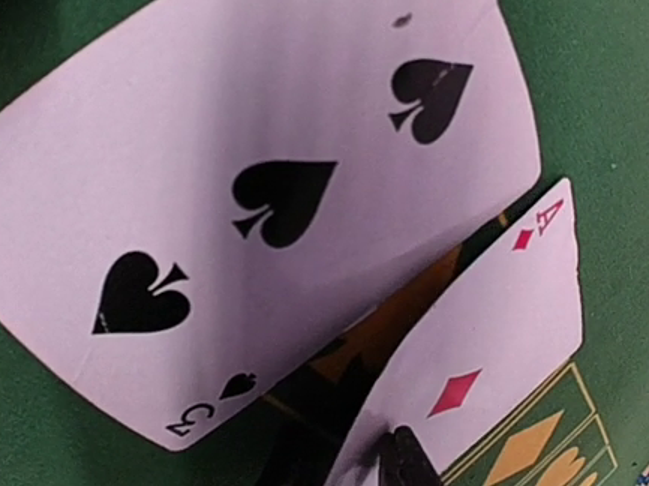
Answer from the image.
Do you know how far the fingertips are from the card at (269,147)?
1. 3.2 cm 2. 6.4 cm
2. 6.4 cm
